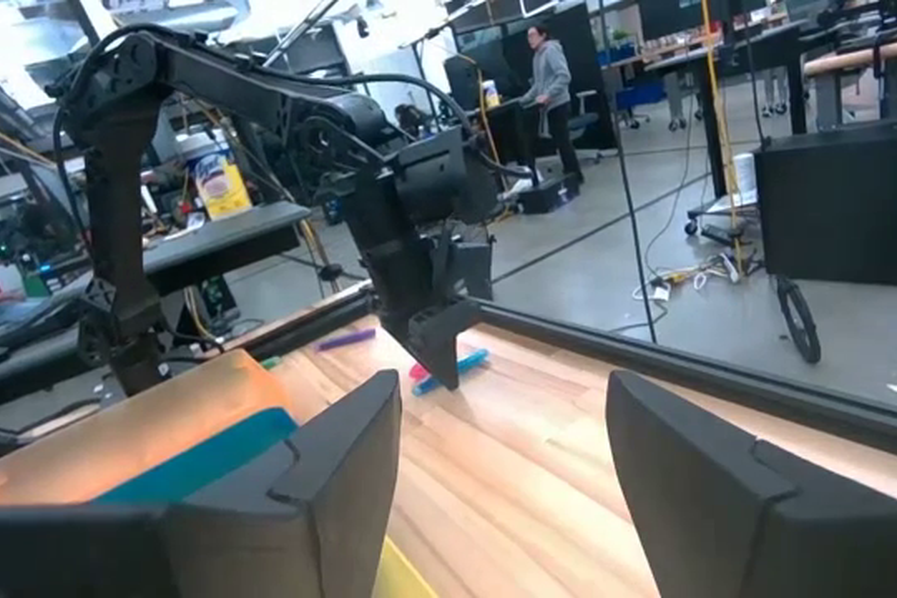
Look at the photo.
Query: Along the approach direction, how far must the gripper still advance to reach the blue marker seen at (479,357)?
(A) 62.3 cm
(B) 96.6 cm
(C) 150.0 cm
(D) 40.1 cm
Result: D
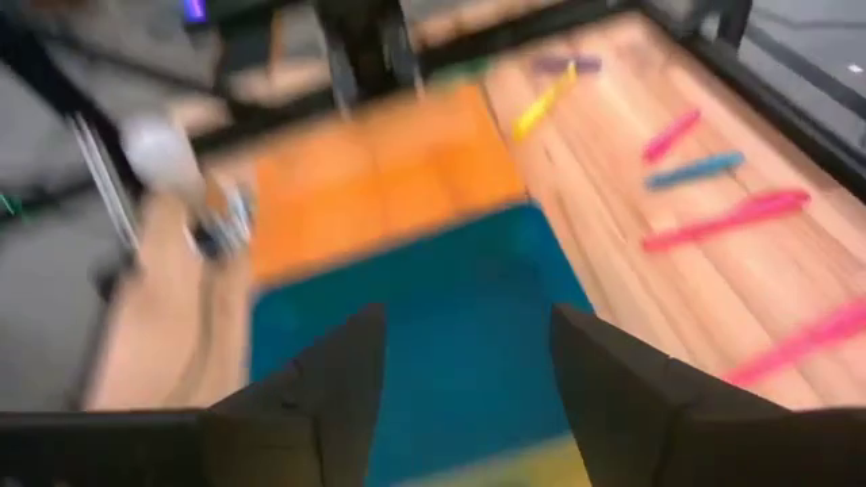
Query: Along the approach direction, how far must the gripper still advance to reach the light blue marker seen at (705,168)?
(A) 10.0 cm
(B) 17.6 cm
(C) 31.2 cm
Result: C
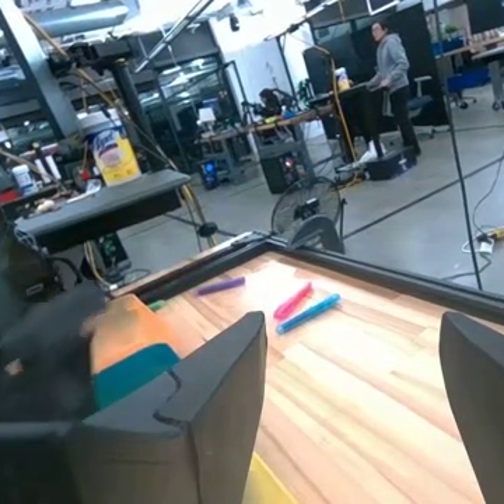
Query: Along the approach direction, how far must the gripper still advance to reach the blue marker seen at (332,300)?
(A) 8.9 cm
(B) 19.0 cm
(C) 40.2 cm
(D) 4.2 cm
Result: C
